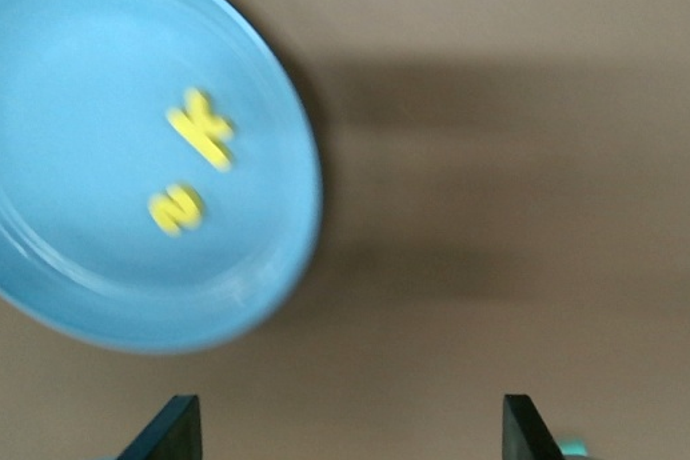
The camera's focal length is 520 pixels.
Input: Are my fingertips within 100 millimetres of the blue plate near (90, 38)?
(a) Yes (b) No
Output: (b)
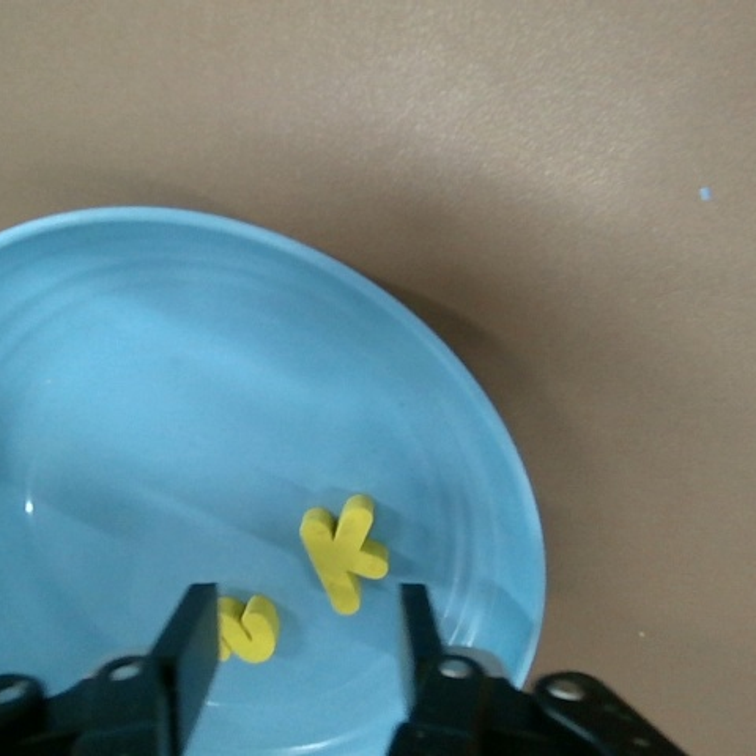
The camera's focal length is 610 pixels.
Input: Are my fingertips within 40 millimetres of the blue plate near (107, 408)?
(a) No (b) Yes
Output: (a)
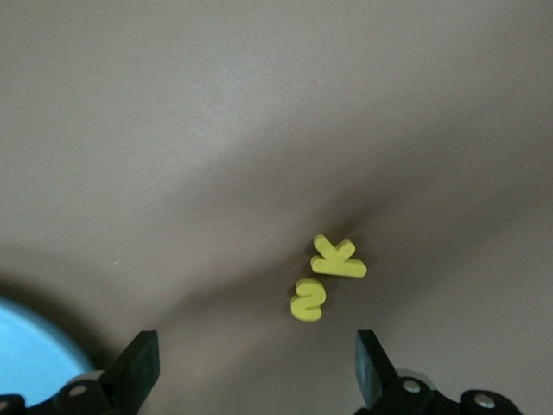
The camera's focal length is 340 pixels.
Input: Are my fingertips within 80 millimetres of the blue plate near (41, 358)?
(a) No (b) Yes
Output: (a)
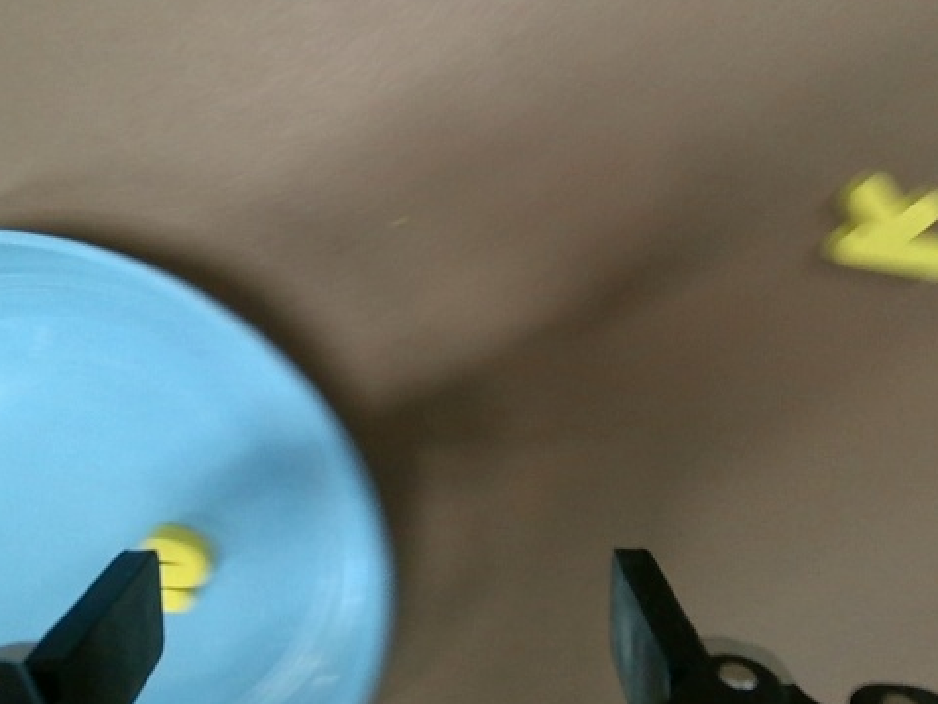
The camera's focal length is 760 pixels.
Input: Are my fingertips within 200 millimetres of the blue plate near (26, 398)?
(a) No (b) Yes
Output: (b)
